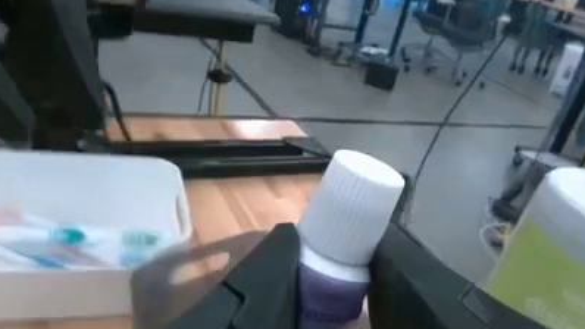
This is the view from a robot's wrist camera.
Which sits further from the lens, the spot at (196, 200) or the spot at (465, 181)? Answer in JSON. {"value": "spot at (465, 181)"}
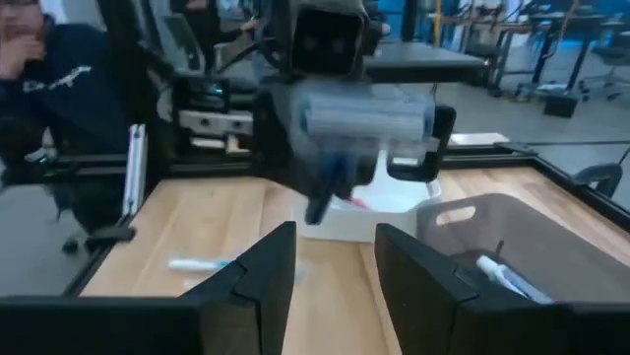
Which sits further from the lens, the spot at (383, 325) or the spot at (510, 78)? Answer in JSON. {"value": "spot at (510, 78)"}
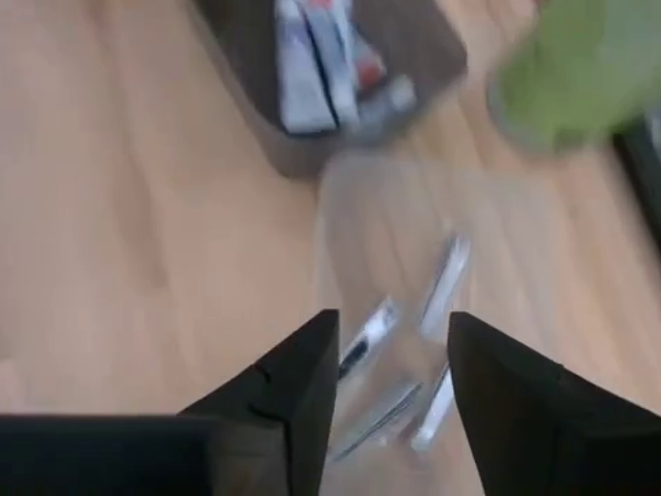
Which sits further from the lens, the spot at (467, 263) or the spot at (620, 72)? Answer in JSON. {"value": "spot at (467, 263)"}
